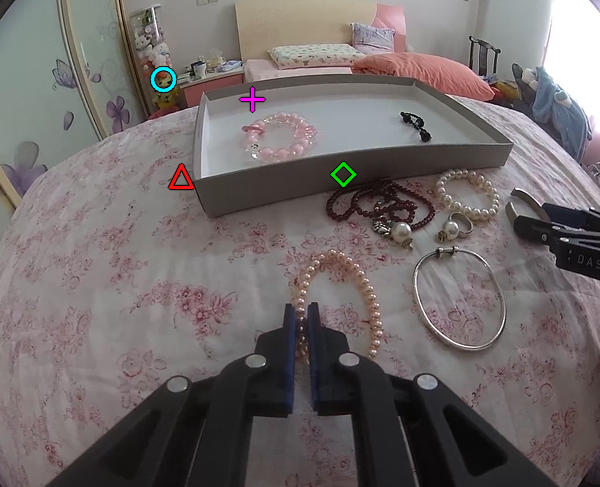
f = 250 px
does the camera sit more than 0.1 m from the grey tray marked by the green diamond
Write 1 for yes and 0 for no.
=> 1
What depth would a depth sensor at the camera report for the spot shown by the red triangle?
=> About 0.205 m.
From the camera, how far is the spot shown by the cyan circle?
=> Its depth is about 1.391 m.
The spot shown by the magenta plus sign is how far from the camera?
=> 0.285 m or so.
